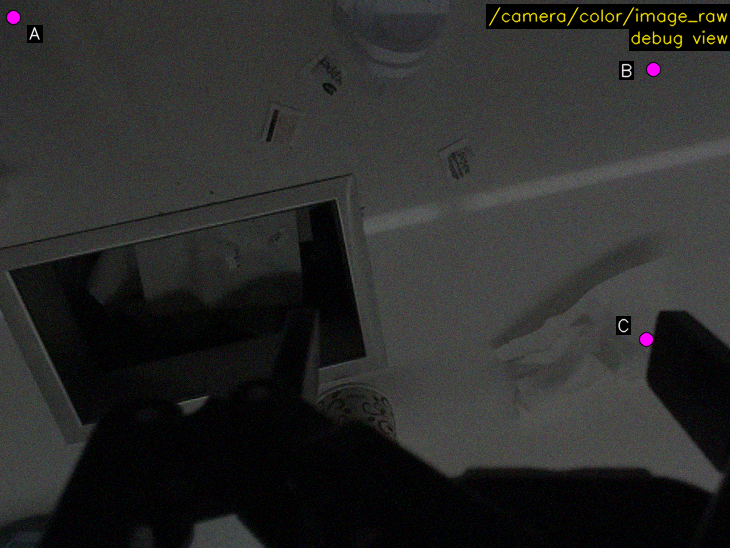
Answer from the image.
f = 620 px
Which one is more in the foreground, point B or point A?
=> point A
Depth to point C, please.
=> 58.6 centimeters
